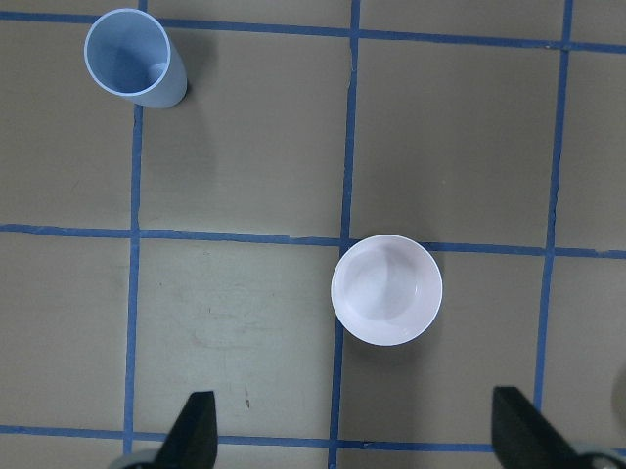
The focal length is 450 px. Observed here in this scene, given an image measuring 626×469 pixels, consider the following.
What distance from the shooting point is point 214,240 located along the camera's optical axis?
1.709 feet

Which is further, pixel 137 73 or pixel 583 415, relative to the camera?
pixel 583 415

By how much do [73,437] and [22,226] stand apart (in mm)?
252

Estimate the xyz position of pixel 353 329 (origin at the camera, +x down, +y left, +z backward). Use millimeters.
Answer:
(103, -42, -497)

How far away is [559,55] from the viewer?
51.9 cm

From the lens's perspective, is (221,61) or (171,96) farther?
(221,61)

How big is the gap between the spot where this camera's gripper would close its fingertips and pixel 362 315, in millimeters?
369

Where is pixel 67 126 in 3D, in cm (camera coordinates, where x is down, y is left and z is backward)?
(-12.4, 28.0, -51.2)

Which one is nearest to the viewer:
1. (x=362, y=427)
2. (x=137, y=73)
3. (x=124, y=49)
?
(x=124, y=49)

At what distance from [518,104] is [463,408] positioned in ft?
1.187

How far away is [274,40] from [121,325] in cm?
37.0

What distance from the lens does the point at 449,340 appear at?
1.746 ft

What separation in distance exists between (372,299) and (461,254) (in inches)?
4.57

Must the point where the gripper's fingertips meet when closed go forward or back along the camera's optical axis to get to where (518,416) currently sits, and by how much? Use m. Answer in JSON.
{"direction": "back", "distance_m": 0.034}

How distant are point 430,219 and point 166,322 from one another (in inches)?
12.91

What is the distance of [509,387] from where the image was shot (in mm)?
140

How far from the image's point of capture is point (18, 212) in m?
0.515

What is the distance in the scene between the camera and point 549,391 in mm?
538

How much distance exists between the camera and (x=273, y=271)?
1.719 ft

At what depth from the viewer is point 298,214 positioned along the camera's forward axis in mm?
522

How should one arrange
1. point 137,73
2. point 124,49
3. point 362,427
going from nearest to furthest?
point 124,49, point 137,73, point 362,427

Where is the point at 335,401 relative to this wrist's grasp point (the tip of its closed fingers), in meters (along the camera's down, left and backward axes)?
(0.136, -0.012, -0.373)

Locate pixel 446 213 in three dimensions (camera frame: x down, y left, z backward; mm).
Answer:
(-27, -151, -525)

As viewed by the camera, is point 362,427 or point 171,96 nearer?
point 171,96

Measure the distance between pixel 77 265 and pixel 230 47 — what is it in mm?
303

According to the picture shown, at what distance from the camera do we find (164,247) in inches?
20.49

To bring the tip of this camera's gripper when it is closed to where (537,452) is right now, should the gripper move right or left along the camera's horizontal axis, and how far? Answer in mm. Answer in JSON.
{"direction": "right", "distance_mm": 44}
